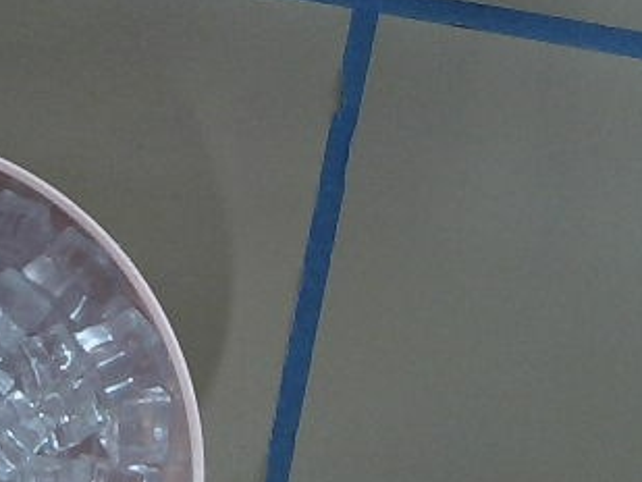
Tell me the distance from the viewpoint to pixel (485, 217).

38.0 cm

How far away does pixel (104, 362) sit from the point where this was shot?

31.9 cm

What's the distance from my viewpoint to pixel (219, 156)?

36.9 cm

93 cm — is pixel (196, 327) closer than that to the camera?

Yep

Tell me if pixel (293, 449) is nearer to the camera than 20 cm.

Nope

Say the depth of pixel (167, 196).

36.9 cm

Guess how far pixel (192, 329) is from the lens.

37.5 cm

